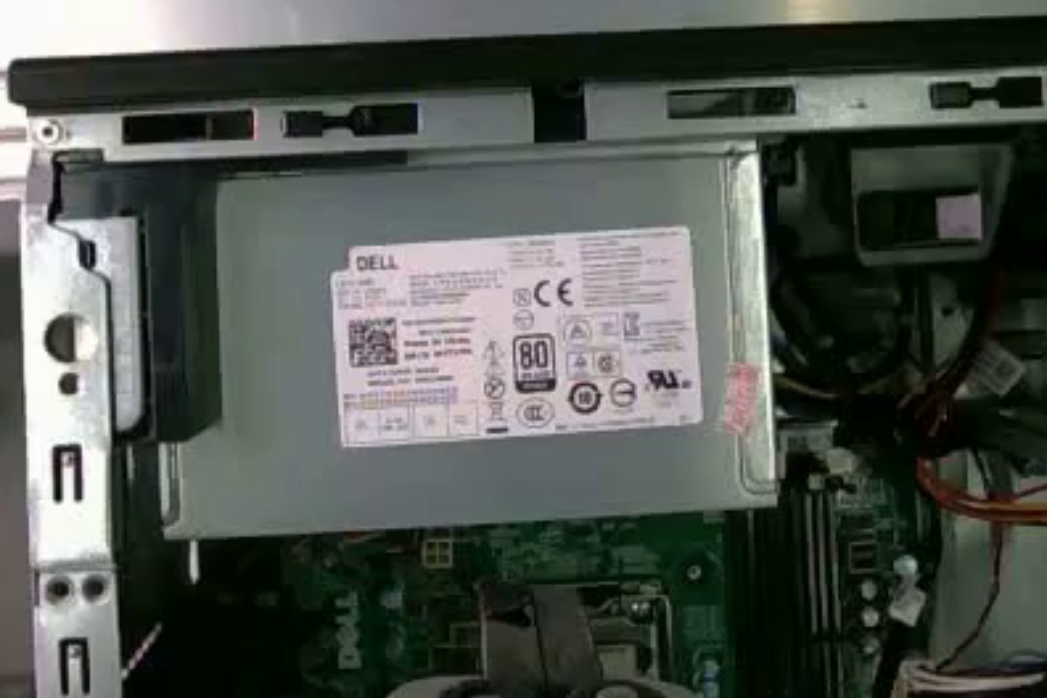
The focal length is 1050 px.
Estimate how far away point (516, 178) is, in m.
0.223
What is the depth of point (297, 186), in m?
0.221
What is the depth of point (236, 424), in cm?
22.0
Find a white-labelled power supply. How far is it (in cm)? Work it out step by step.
Location: (471, 347)
Opposite edges: (218, 356), (762, 324)
Span in pixels = √((762 − 218)² + (356 − 324)²) = 545 px
True span ≈ 11.6 cm
Distance from the camera = focal length × true span / span in pixels = 1050 × 11.6 / 545 = 22.3 cm
